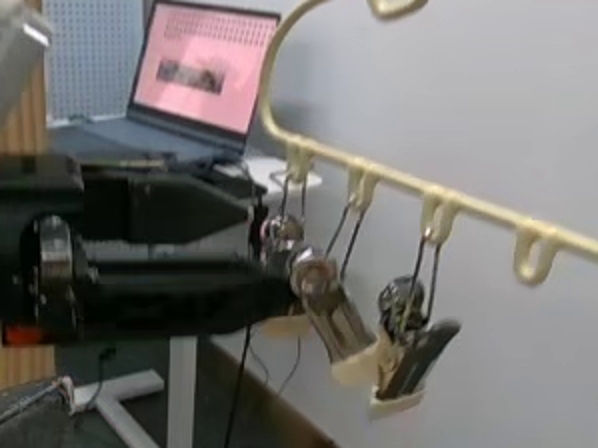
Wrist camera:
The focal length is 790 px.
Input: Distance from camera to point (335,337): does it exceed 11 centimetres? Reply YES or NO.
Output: YES
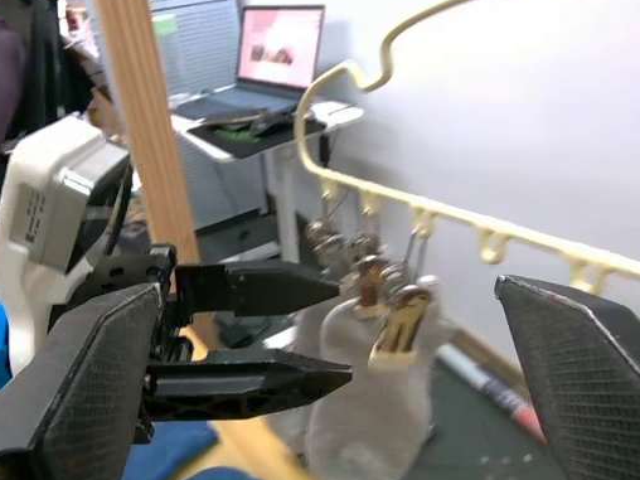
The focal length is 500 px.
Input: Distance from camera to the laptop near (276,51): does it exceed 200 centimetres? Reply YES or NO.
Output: NO
